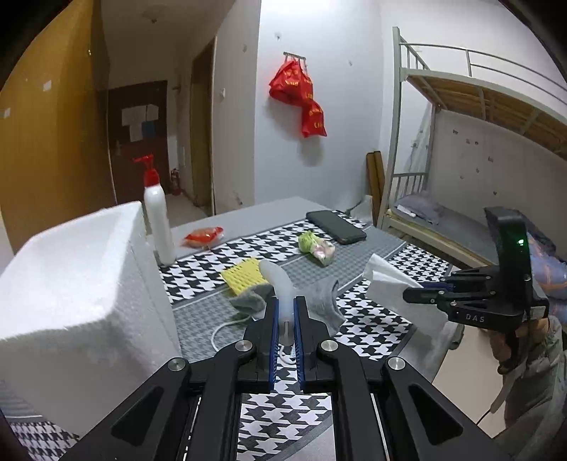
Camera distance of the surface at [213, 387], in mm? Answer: 56 mm from the camera.
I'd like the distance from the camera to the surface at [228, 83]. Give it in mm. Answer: It's 1346 mm away.
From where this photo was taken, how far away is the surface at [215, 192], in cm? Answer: About 206.5 cm.
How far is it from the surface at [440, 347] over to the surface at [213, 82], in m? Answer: approx 2.294 m
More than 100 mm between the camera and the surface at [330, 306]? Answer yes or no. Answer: yes
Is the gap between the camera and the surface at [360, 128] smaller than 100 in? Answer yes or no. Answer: yes
